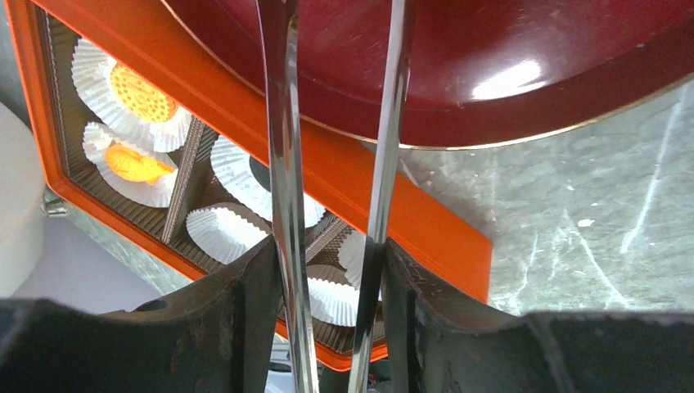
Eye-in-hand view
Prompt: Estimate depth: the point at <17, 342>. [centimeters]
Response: roughly 3.3 cm

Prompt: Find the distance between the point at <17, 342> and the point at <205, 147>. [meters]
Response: roughly 0.215 m

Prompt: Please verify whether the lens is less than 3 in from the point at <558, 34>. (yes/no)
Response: no

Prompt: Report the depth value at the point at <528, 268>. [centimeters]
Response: roughly 25.3 cm

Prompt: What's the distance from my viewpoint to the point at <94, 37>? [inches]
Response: roughly 6.9 in

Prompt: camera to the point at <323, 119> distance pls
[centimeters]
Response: roughly 20.0 cm

